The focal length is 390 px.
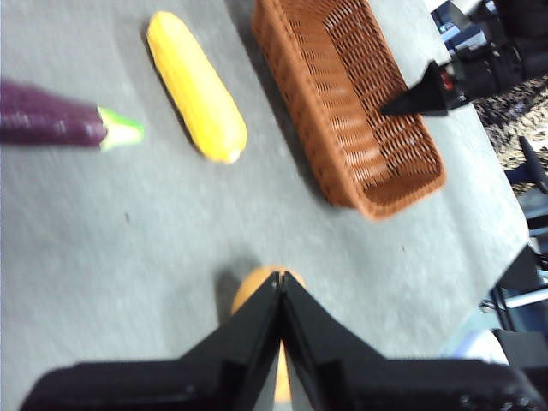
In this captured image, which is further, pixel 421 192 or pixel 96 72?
pixel 421 192

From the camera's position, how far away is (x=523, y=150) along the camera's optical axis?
133.7 centimetres

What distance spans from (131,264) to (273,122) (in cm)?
21.9

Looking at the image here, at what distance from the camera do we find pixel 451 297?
1.750 feet

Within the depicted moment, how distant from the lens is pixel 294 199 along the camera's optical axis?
0.397 m

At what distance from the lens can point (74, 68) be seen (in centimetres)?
29.3

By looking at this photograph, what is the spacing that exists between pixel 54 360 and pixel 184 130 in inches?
7.79

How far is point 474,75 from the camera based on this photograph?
16.07 inches

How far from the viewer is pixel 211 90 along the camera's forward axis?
32.1 cm

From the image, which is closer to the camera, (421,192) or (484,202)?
(421,192)

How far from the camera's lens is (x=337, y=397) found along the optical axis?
0.057 metres

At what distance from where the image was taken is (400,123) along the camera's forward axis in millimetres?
497

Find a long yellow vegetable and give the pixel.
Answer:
(195, 84)

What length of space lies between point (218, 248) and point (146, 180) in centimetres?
7.8

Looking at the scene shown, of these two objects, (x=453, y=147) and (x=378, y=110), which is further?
(x=453, y=147)

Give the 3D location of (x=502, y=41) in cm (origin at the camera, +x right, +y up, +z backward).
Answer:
(22.1, 16.4, -38.8)

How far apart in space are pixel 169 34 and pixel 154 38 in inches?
0.54

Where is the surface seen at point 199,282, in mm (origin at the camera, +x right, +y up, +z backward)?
(-62, -59, -299)
